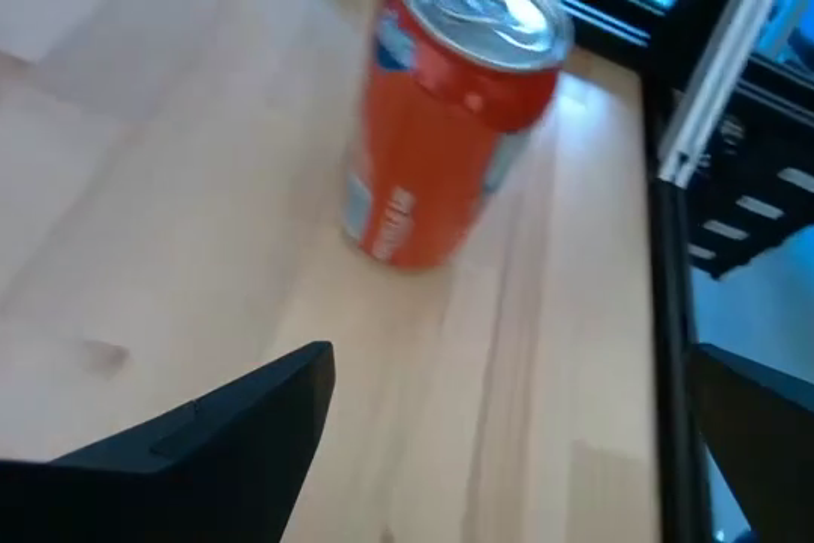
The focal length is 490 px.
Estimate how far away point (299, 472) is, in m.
0.090
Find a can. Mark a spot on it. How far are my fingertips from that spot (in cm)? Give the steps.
Where the fingertips would meet: at (508, 361), depth ~ 11.0 cm
Can: at (466, 59), depth ~ 14.6 cm
Forward = object depth - fingertip depth = 14.6 - 11.0 = 3.6 cm
Right of the fingertips ~ -0.9 cm
Down from the fingertips ~ -8.4 cm
Straight-line distance = sqrt(forward**2 + right**2 + down**2) = sqrt(3.6**2 + (-0.9)**2 + (-8.4)**2) = 9.2 cm
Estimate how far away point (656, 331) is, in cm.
27.5
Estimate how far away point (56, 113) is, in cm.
21.3
